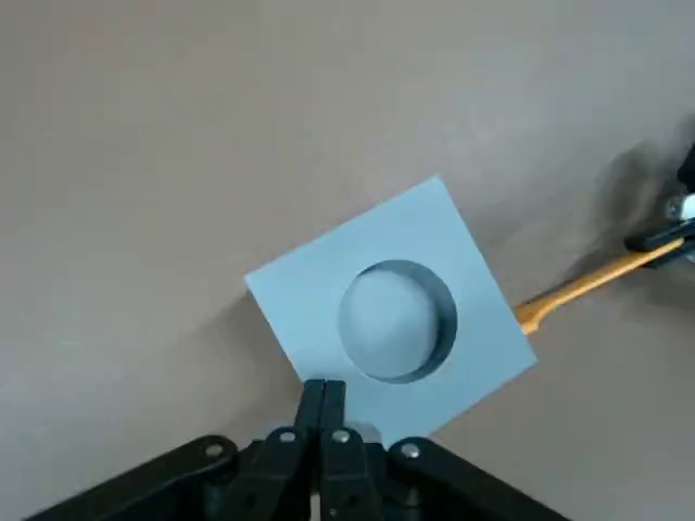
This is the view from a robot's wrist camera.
camera range to the point at (444, 415) (cm): 16.9
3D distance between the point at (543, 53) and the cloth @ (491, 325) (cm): Cloth not visible
the block @ (391, 308) z-depth (cm): 18.3
